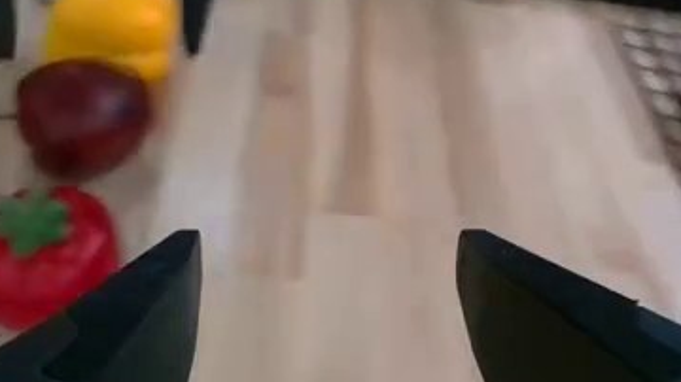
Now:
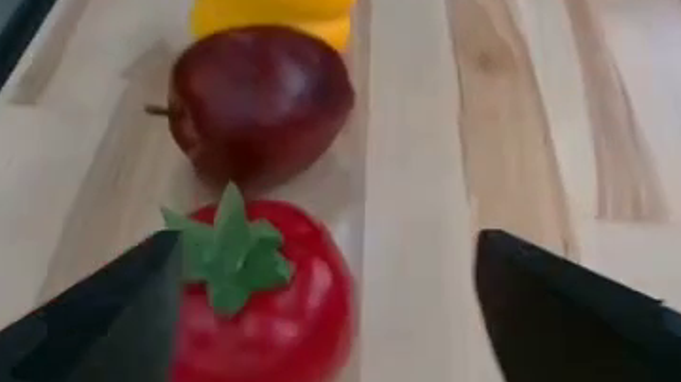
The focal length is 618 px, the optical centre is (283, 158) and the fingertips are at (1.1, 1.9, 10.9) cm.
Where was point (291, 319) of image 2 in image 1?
[68, 265]
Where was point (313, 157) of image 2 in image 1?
[117, 159]
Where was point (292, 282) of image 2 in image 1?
[71, 241]
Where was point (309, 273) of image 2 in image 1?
[87, 236]
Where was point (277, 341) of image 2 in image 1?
[55, 278]
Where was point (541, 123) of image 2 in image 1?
[306, 138]
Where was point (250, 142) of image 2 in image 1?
[70, 148]
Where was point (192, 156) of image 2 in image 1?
[31, 150]
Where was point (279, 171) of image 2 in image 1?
[91, 167]
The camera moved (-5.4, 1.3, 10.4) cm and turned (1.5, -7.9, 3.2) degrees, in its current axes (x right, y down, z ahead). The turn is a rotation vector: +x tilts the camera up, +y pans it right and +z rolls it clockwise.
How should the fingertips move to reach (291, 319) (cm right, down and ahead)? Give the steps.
In image 1: (68, 265)
Lens distortion: small
Without the rotation = (68, 265) rotated by (-1.5, 7.9, -3.2) degrees = (165, 287)
Disparity in x = 165 − 291 = -126 px
Pixels from centre = 165 − 283 = -118 px
Depth = (focal length × move right − pixels from centre × move ahead) / disparity = (618 × (-5.4) − (-118) × 10.4) / (-126) = (-3337.2 − (-1227.2)) / (-126) = -2110 / (-126) = 16.7 cm
Right of the camera = (x − centre x) × depth / focal length = (291 − 283) × 16.7 / 618 = 0.2 cm
Down from the camera = (y − centre y) × depth / focal length = (319 − 158) × 16.7 / 618 = 4.4 cm
Offset = (right, down, depth) − fingertips = (0.2, 4.4, 16.7) − (1.1, 1.9, 10.9) = (-0.9, 2.5, 5.8) cm
Is that point where the fingertips would close? no
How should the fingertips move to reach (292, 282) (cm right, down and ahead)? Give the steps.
In image 1: (71, 241)
Lens distortion: small
Without the rotation = (71, 241) rotated by (-1.5, 7.9, -3.2) degrees = (167, 263)
Disparity in x = 167 − 292 = -125 px
Pixels from centre = 167 − 283 = -116 px
Depth = (focal length × move right − pixels from centre × move ahead) / disparity = (618 × (-5.4) − (-116) × 10.4) / (-125) = (-3337.2 − (-1206.4)) / (-125) = -2130.8 / (-125) = 17.0 cm
Right of the camera = (x − centre x) × depth / focal length = (292 − 283) × 17.0 / 618 = 0.2 cm
Down from the camera = (y − centre y) × depth / focal length = (282 − 158) × 17.0 / 618 = 3.4 cm
Offset = (right, down, depth) − fingertips = (0.2, 3.4, 17.0) − (1.1, 1.9, 10.9) = (-0.9, 1.5, 6.1) cm
Is that point where the fingertips would close? no
